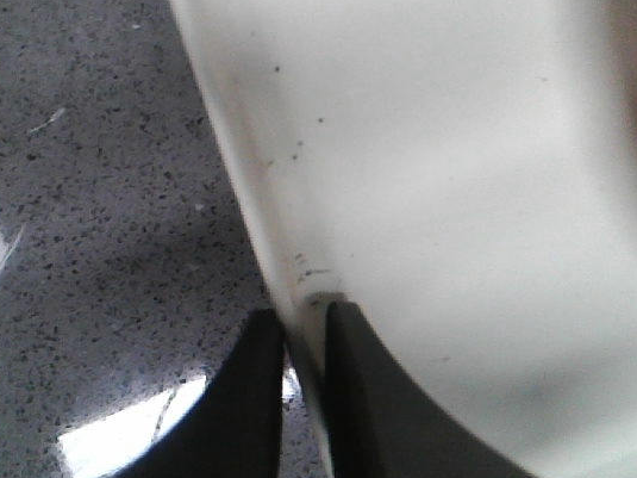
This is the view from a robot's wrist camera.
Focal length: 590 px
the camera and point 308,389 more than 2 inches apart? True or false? true
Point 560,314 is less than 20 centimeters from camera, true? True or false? true
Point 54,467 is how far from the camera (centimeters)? approximately 22.8 centimeters
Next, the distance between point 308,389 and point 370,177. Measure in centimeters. approximately 4.7 centimeters
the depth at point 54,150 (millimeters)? approximately 229 millimeters
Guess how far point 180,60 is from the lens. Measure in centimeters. approximately 23.7 centimeters
